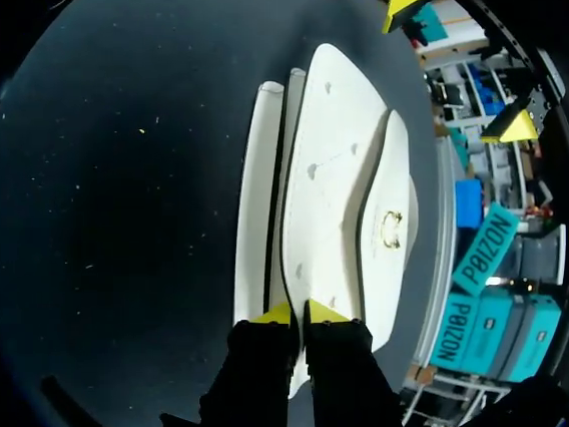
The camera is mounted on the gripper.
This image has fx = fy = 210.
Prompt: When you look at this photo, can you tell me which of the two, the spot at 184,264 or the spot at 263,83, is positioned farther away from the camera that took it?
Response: the spot at 263,83

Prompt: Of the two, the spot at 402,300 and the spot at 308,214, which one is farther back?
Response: the spot at 402,300

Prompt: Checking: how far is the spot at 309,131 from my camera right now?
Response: 9.6 centimeters

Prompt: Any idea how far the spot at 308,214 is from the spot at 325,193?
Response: 1.5 centimeters

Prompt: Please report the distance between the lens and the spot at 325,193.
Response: 10.5 centimeters

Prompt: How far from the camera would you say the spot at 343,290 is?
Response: 11.9 centimeters

